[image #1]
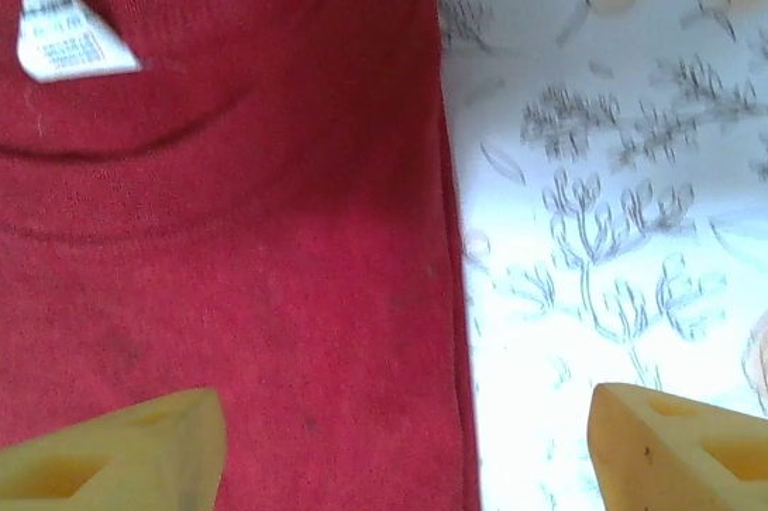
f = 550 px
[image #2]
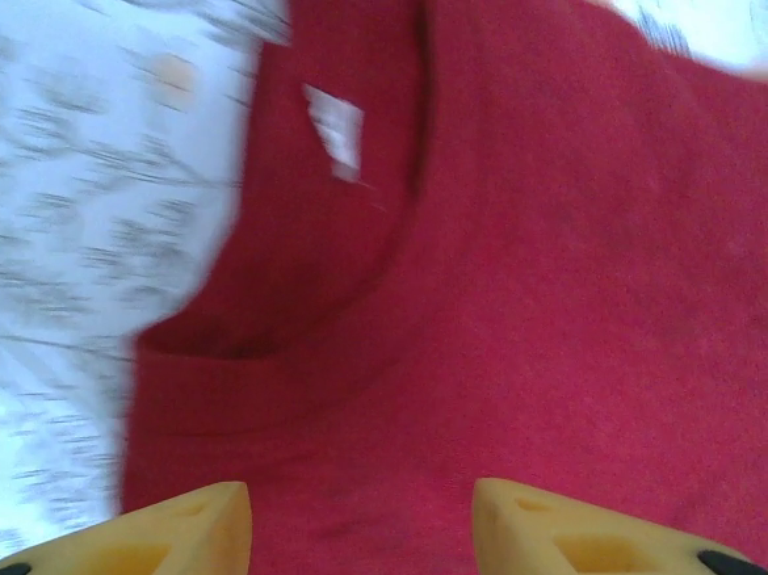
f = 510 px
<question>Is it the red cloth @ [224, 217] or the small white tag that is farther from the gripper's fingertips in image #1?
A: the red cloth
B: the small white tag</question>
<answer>B: the small white tag</answer>
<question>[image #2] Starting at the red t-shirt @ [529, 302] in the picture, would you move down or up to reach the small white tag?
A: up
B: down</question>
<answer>A: up</answer>
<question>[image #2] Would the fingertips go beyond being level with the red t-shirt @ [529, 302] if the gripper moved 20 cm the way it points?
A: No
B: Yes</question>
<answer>B: Yes</answer>
